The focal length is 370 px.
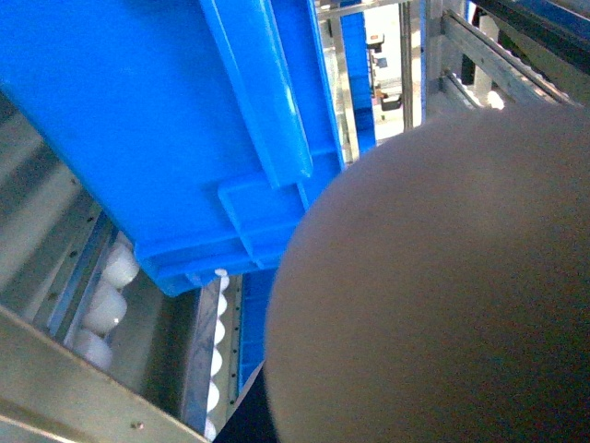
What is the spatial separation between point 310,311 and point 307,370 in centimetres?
1.1

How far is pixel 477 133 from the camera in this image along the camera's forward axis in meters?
0.07

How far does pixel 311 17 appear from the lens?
17.4 cm

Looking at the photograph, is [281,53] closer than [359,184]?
No

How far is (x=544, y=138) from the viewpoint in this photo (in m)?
0.06

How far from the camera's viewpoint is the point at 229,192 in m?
0.22

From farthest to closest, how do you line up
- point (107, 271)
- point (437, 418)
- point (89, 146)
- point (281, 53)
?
point (107, 271), point (89, 146), point (281, 53), point (437, 418)

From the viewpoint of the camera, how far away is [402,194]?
2.67 inches

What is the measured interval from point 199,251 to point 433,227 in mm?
219

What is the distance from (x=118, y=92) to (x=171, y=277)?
0.14m

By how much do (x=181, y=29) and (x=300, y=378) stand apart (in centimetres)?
15.3

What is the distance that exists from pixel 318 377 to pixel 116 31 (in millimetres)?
168

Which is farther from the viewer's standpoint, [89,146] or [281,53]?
[89,146]

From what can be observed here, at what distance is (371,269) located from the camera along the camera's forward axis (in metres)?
0.06

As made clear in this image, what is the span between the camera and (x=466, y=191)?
62 mm

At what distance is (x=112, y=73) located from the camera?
0.17 m

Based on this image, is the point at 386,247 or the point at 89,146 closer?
the point at 386,247

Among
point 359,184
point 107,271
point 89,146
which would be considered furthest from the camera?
point 107,271

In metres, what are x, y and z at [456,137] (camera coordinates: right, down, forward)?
(0.029, -0.018, 0.070)

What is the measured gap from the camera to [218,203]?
0.23 meters

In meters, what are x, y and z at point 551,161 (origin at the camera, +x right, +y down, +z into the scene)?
(0.041, -0.011, 0.060)

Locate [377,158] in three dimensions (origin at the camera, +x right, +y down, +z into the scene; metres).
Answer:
(0.015, -0.015, 0.078)
